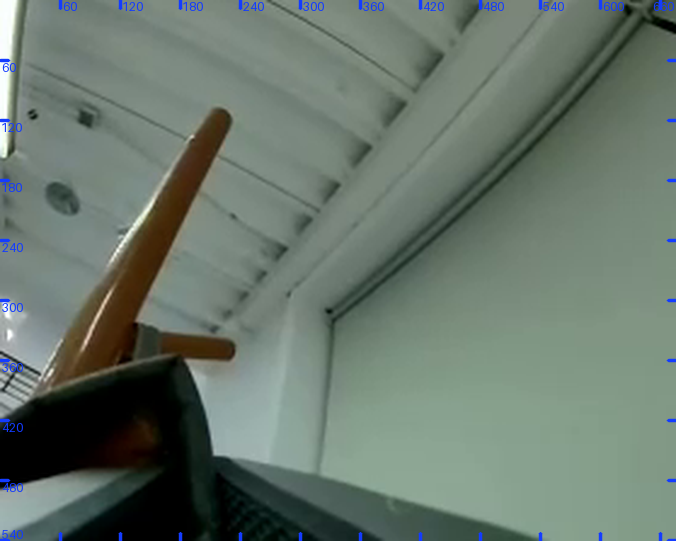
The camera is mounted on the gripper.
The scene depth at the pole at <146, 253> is 0.21 m.
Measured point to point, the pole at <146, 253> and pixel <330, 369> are 1.56 m apart.
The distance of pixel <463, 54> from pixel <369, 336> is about 1.16 m.
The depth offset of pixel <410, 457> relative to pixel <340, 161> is -0.66 m.
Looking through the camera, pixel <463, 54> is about 1.35 m away.
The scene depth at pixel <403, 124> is 1.55 m.
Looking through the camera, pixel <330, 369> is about 1.70 m away.
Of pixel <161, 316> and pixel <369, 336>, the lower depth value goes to pixel <369, 336>.
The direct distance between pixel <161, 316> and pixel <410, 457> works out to 2.10 m.
